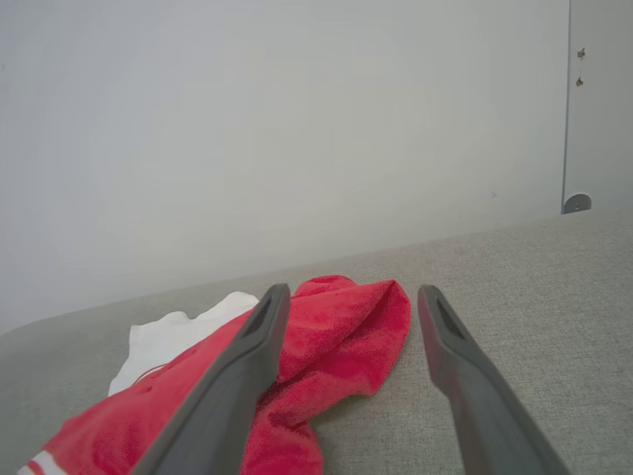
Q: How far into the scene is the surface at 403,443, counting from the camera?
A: I'd say 16.3 centimetres.
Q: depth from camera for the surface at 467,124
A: Depth: 42.6 centimetres.
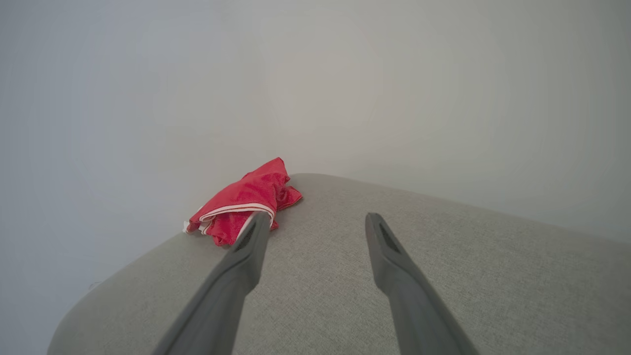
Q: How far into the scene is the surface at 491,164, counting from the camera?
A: I'd say 40.0 centimetres.
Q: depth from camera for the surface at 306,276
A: Depth: 26.7 centimetres.
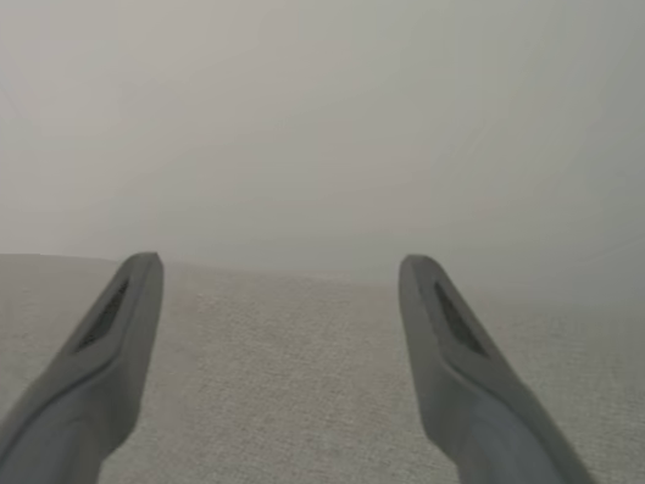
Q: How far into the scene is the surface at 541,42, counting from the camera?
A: I'd say 40.8 centimetres.
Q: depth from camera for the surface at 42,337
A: Depth: 37.7 centimetres.
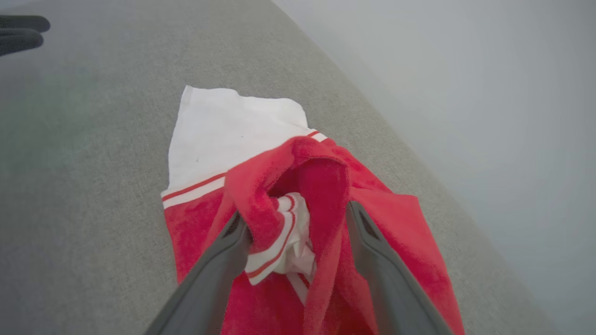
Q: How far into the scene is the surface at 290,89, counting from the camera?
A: I'd say 30.0 centimetres.
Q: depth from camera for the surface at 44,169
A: Depth: 19.6 centimetres.
